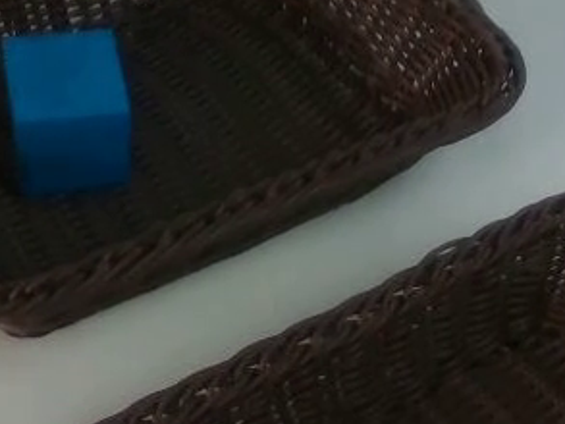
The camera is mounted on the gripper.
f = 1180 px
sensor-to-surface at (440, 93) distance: 57.8 centimeters
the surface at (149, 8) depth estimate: 60.8 centimeters
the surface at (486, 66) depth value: 55.6 centimeters
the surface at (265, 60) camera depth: 60.6 centimeters
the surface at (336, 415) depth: 47.9 centimeters
